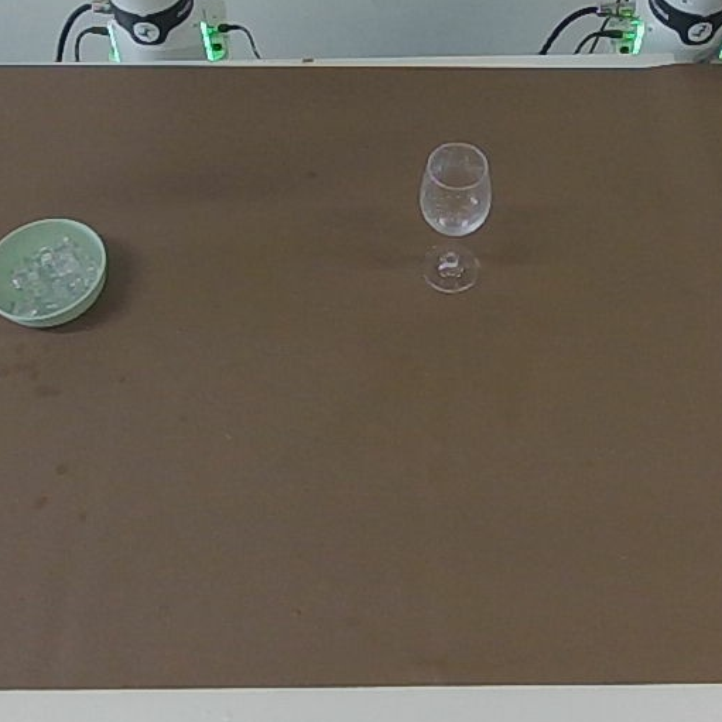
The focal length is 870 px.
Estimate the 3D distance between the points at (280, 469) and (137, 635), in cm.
19.7
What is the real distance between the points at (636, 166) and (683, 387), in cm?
31.8
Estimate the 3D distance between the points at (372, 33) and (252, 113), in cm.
88.3
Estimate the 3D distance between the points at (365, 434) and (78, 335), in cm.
34.8
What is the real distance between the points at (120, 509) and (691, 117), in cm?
86.3
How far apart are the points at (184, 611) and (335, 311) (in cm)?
35.0
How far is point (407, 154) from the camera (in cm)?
115.0
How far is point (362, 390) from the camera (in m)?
0.951
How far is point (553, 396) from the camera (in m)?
0.953
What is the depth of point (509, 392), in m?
0.954
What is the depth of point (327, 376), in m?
0.961
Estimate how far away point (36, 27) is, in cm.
192.3
